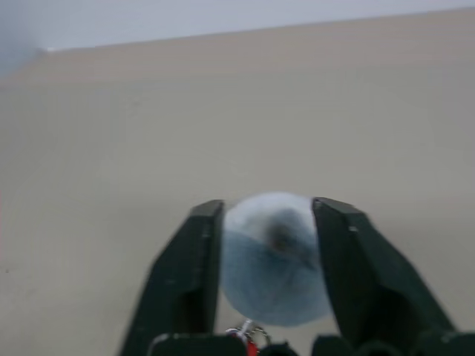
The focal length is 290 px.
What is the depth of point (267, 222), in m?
0.105
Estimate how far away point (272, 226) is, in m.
0.104
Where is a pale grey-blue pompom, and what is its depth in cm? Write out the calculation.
Pixel: (271, 256)
Opposite edges: (258, 195), (280, 325)
Size in pixels = sqrt((280 - 258)^2 + (325 - 195)^2) = 132 px
Real size: about 4.5 cm
Distance = focal length * real size / size in pixels = 290 * 4.5 / 132 = 9.9 cm
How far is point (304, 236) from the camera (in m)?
0.103
